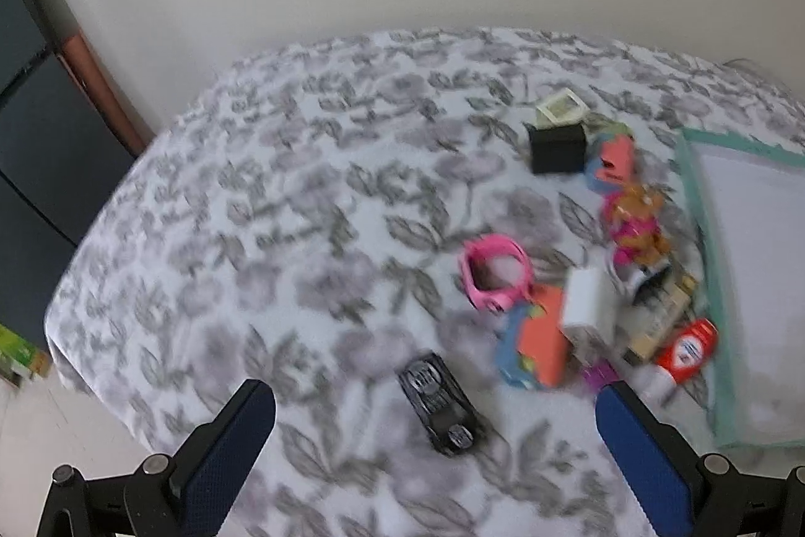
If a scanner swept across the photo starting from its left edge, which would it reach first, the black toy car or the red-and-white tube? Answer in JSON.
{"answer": "the black toy car"}
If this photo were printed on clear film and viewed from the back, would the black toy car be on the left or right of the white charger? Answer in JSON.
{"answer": "right"}
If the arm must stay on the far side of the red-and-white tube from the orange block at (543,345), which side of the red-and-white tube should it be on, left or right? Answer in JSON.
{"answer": "right"}
